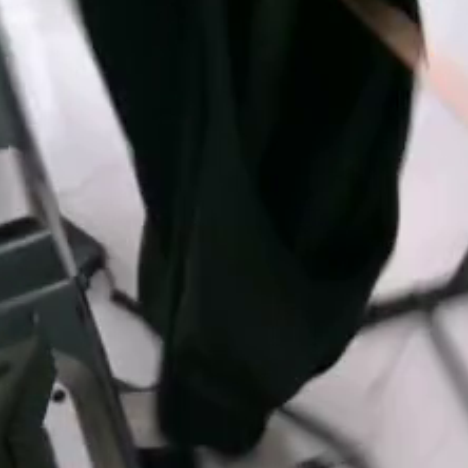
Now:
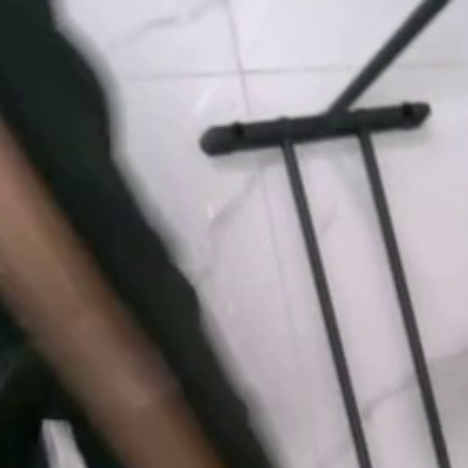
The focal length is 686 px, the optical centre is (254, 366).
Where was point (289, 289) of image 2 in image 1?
[461, 439]
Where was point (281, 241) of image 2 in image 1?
[441, 394]
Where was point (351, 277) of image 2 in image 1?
out of view
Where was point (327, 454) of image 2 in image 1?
out of view
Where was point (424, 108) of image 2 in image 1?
out of view
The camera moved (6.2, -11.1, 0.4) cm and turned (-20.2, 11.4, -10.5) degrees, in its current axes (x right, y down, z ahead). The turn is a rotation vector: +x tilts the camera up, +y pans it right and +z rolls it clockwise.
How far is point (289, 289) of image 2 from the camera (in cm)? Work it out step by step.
Same point in image 1: (461, 439)
Lens distortion: small
Corrected for the turn = (461, 439) rotated by (20.2, -11.4, 10.5) degrees = (326, 220)
Shift in y = 220 − 289 = -69 px
Pixels from centre = 220 − 366 = -146 px
Depth = (focal length × move down − pixels from centre × move ahead) / shift = (686 × (-11.1) − (-146) × 0.4) / (-69) = (-7614.6 − (-58.4)) / (-69) = -7556.2 / (-69) = 109.5 cm
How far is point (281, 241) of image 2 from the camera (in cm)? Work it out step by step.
Same point in image 1: (441, 394)
Lens distortion: small
Corrected for the turn = (441, 394) rotated by (20.2, -11.4, 10.5) degrees = (319, 171)
Shift in y = 171 − 241 = -70 px
Pixels from centre = 171 − 366 = -195 px
Depth = (focal length × move down − pixels from centre × move ahead) / shift = (686 × (-11.1) − (-195) × 0.4) / (-70) = (-7614.6 − (-78)) / (-70) = -7536.6 / (-70) = 107.7 cm
